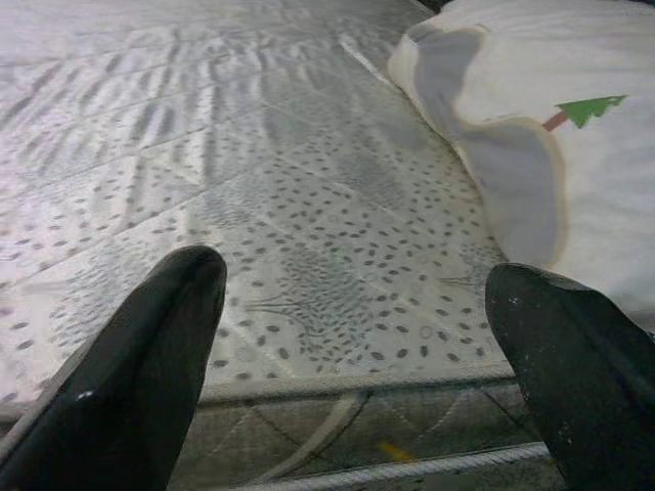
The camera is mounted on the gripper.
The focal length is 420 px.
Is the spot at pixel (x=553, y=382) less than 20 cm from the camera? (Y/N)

Y

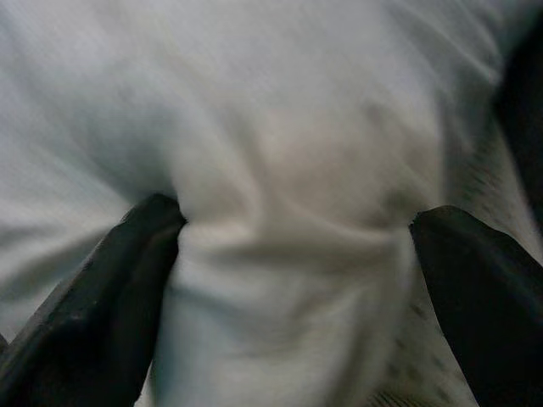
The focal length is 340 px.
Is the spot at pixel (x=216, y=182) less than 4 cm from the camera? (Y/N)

N

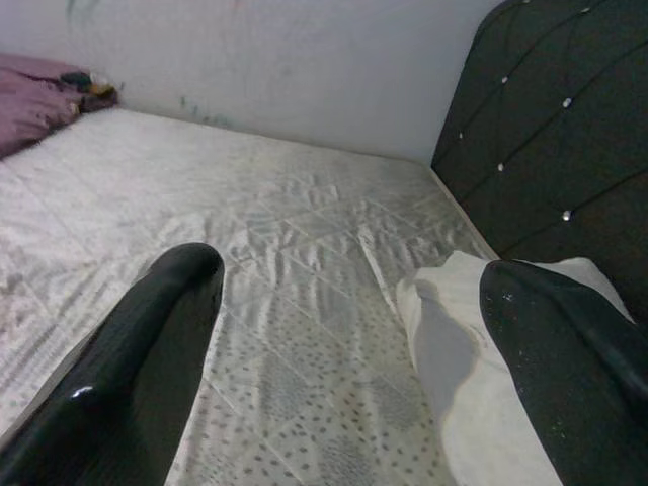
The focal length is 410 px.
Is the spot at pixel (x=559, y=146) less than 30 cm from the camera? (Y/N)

N

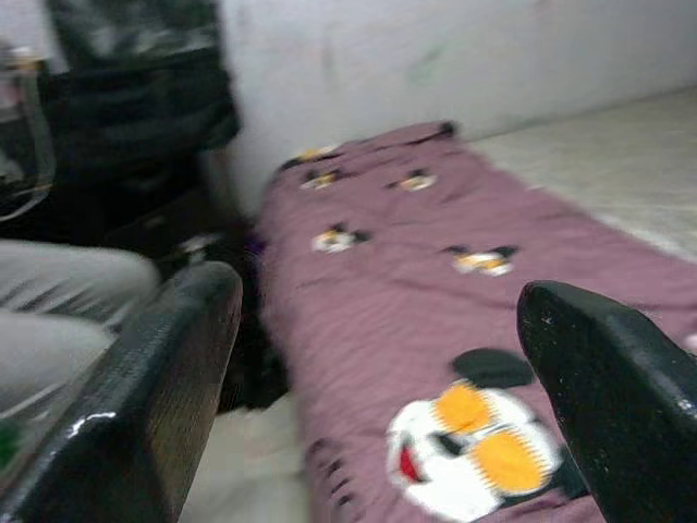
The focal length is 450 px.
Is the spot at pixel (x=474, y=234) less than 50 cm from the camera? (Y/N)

N

